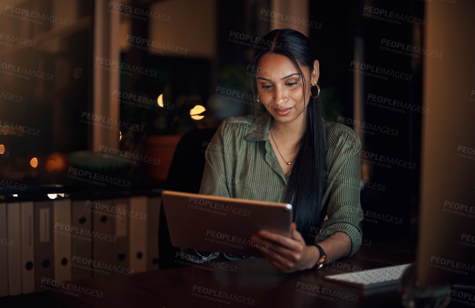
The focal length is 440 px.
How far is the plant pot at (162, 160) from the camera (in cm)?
245.9
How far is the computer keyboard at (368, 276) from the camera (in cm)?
96.1
